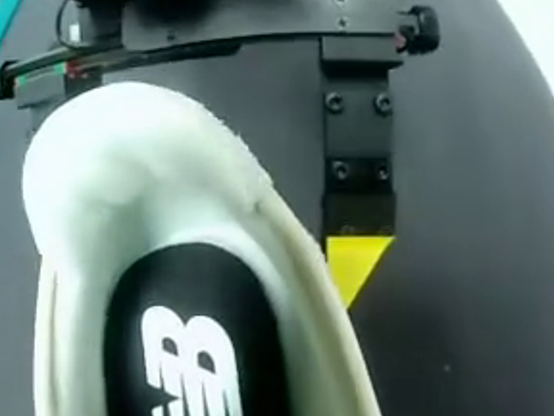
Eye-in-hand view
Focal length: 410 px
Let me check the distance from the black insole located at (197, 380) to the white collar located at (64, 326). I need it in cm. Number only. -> 4.1
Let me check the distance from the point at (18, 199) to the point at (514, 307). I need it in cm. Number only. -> 26.4
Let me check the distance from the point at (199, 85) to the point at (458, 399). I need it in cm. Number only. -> 20.2
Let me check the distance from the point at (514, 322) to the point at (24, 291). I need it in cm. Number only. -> 23.7
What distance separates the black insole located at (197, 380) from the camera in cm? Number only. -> 10.4
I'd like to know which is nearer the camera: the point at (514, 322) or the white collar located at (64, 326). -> white collar located at (64, 326)
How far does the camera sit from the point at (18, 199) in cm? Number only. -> 20.2
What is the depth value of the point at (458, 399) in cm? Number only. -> 14.1
